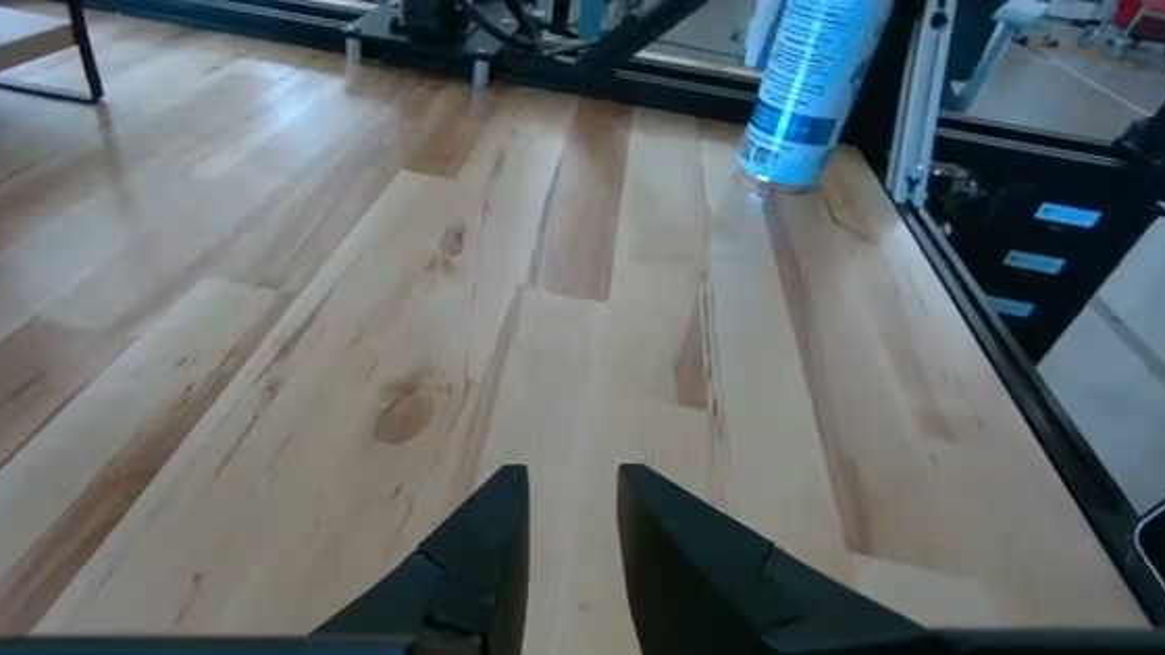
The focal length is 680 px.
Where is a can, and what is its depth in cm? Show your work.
Pixel: (829, 34)
Endpoints: (767, 69), (852, 103)
Size in pixels = sqrt((852 - 767)**2 + (103 - 69)**2) = 92 px
Physical size ~ 5.6 cm
Depth = focal length * physical size / size in pixels = 680 * 5.6 / 92 = 41.4 cm
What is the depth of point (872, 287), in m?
0.361
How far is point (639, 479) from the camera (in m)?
0.099
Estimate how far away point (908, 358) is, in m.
0.313
